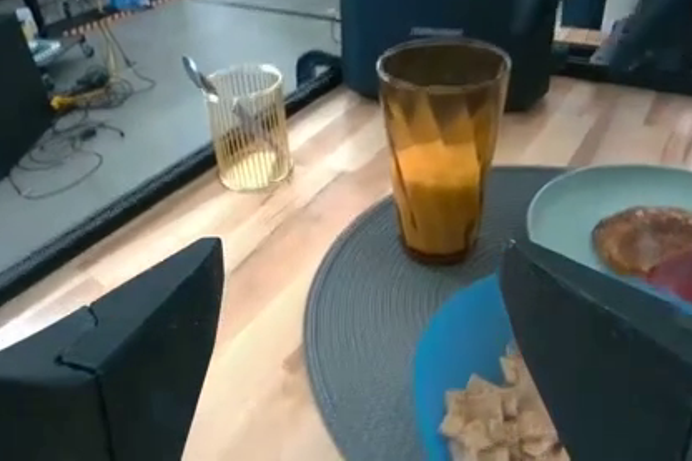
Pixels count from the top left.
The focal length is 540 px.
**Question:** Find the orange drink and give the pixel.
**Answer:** (443, 150)

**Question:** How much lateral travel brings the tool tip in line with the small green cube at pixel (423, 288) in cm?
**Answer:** I don't see any small green cube in this image.

